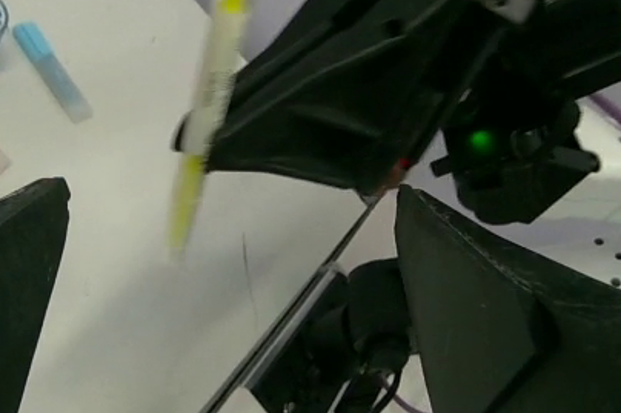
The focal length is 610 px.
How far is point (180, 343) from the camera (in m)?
0.53
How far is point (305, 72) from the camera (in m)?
0.20
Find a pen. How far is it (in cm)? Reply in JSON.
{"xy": [34, 46], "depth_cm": 59.6}
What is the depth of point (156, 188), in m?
0.60
